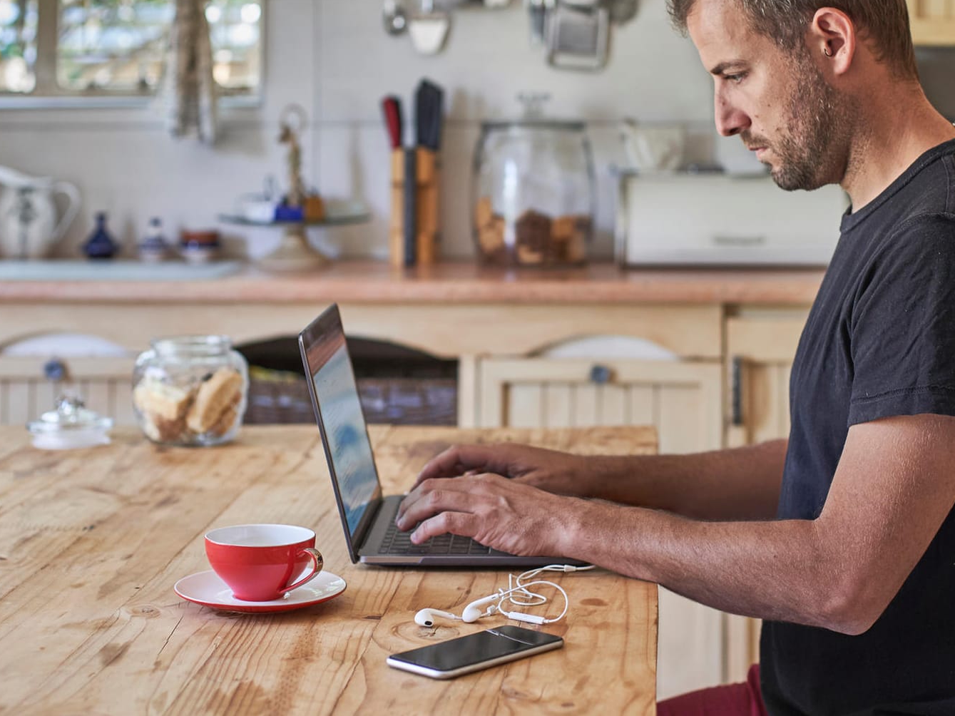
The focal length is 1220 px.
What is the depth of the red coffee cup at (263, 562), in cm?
99.5
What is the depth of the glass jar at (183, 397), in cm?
160.0
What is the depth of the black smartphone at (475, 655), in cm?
91.2
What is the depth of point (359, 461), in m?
1.212
